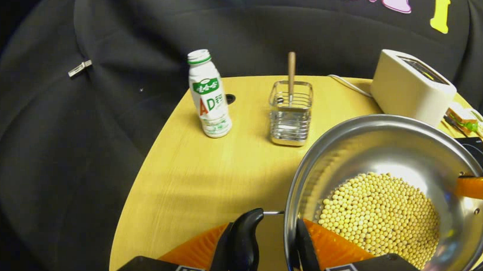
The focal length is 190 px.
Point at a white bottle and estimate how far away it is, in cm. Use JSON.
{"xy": [207, 94], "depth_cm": 31.0}
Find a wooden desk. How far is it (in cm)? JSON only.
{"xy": [194, 186], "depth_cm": 29.4}
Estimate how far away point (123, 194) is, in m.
0.577
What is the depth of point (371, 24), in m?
0.503
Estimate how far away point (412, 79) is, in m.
0.299
